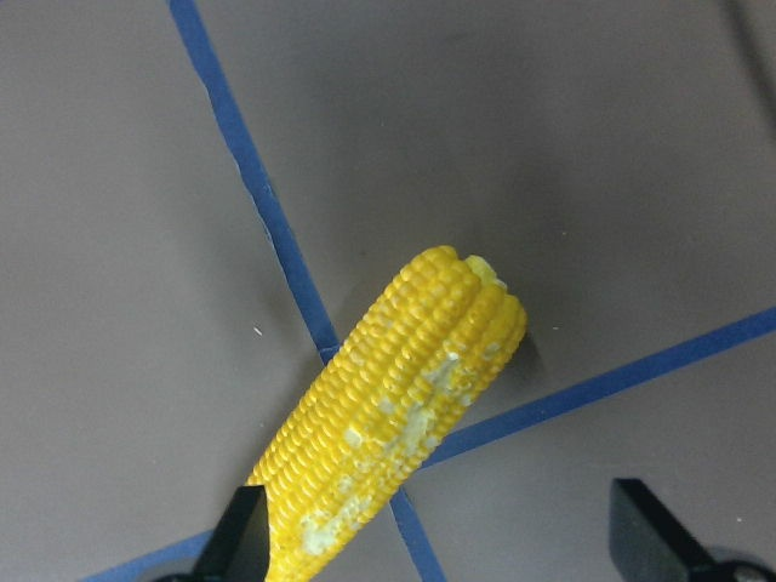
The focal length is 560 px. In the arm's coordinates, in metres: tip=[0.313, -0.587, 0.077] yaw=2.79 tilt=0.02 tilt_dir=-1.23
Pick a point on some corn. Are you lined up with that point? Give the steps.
Corn: pixel (443, 327)
Spot straight below the gripper: (428, 445)
Gap right in the picture ~ 0.006 m
Gap up in the picture ~ 0.043 m
Picture right, in the arm's axes = (cos(yaw), sin(yaw)) = (cos(2.79), sin(2.79)) = (-0.939, 0.344)
Picture up, in the arm's axes = (-sin(yaw), cos(yaw)) = (-0.344, -0.939)
Move = gap right * picture right + gap up * picture up = 0.006 * (-0.939, 0.344) + 0.043 * (-0.344, -0.939) = (-0.020, -0.038) m
Goal = tip + move = (0.313, -0.587) + (-0.020, -0.038) = (0.293, -0.625) m
Length of the move = sqrt((-0.020)**2 + (-0.038)**2) = 0.043 m
Lined up (within 0.02 m)? 0.043 >= 0.02, so no
